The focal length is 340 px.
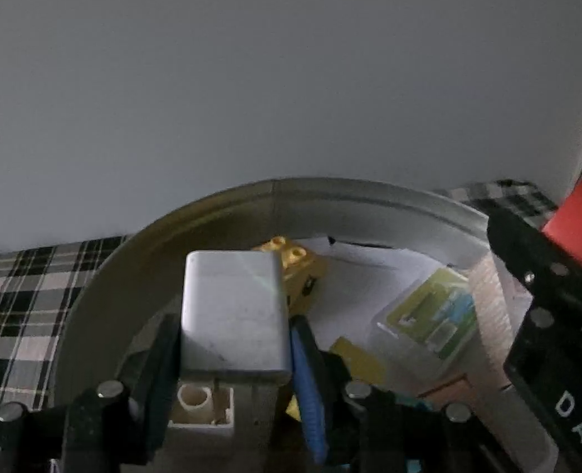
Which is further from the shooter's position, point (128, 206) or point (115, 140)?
point (128, 206)

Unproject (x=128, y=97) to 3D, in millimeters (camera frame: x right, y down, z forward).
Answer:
(-117, -105, 218)

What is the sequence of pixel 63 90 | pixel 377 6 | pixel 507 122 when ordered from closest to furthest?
pixel 63 90, pixel 377 6, pixel 507 122

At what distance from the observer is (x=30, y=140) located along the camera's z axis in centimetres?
20.6

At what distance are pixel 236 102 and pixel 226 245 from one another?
0.112 meters

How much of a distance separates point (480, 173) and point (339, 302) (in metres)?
0.291

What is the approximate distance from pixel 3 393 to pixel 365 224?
0.902ft

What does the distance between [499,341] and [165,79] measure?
27.2 centimetres

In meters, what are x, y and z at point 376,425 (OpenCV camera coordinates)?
(0.022, 0.044, 0.071)

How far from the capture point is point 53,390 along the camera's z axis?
0.297 feet

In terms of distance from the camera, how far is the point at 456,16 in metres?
0.250

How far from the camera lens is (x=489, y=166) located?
37.7 centimetres

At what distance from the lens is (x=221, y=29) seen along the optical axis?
21.2cm

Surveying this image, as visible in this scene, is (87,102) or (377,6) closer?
(87,102)

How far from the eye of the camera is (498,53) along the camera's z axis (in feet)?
0.935

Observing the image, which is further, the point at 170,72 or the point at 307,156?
the point at 307,156

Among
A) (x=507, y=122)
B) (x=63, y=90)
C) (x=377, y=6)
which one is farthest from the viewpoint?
(x=507, y=122)

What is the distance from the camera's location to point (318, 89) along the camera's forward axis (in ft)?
0.858

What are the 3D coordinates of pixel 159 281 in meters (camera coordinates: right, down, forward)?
(-0.078, 0.027, 0.192)

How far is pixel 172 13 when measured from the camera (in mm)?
193

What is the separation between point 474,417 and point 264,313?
7.3 centimetres

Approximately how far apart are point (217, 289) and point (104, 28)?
0.685ft

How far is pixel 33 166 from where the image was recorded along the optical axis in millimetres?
219
